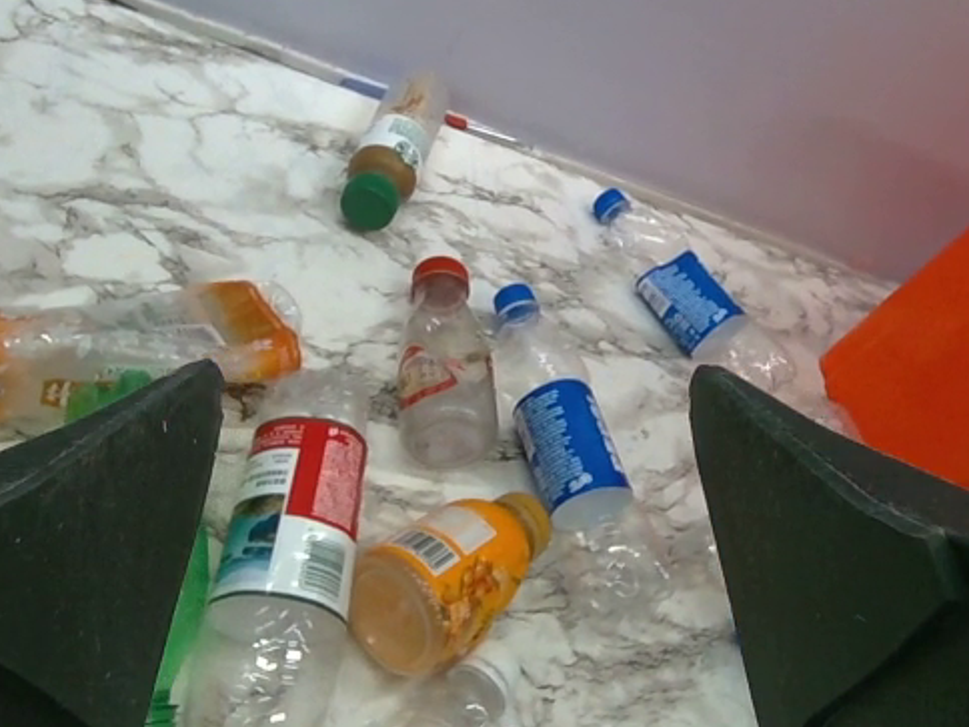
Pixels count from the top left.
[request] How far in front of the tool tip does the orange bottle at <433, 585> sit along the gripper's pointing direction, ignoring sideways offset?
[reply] 0.043 metres
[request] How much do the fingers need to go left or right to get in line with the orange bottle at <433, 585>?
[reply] Left 0.020 metres
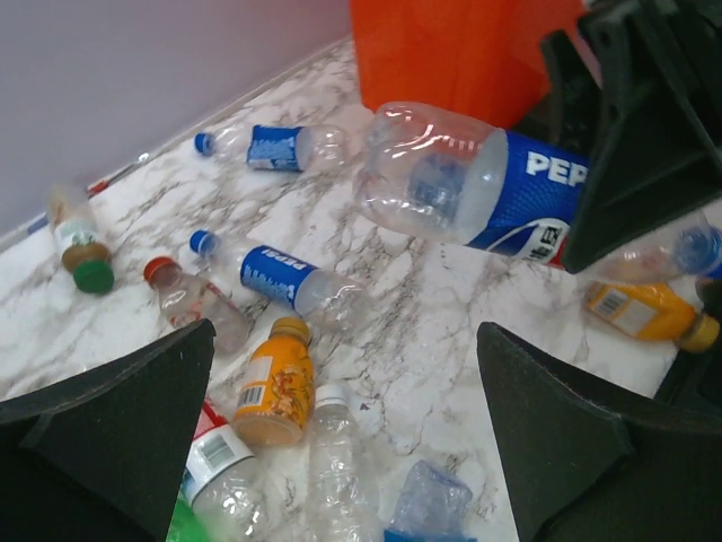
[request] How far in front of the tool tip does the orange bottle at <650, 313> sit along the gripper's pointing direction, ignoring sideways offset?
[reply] 0.171 metres
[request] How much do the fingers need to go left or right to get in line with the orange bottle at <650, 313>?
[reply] Right 0.292 metres
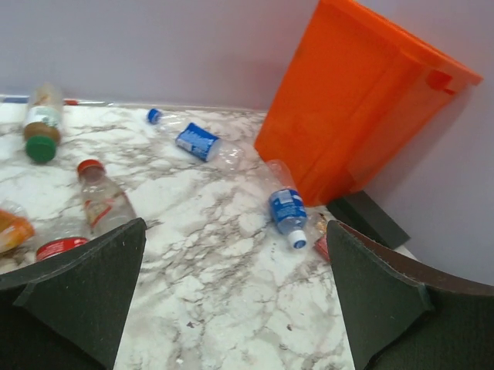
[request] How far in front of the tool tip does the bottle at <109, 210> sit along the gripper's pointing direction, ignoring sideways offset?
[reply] 0.154 metres
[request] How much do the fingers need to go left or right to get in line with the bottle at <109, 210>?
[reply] Left 0.180 metres
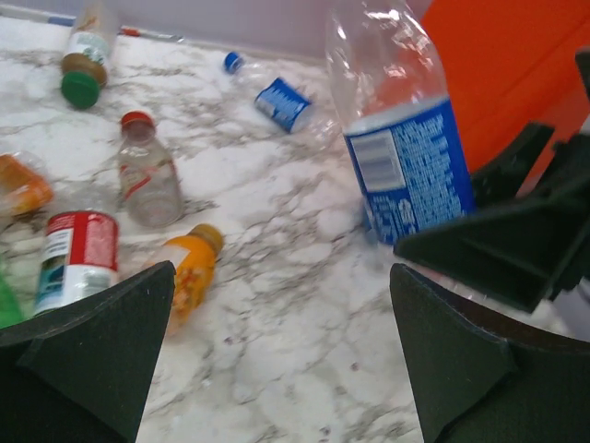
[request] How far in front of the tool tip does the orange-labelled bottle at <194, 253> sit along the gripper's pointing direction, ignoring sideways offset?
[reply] 0.122 metres
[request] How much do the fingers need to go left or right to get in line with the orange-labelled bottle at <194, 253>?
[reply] Left 0.093 metres
